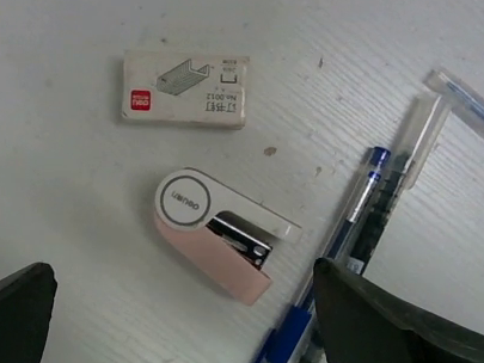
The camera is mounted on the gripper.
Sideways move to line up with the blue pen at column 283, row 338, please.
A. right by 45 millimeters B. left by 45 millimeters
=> A
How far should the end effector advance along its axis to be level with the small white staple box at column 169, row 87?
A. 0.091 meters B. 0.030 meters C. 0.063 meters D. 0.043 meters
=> A
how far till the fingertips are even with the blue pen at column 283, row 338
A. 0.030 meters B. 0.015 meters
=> B
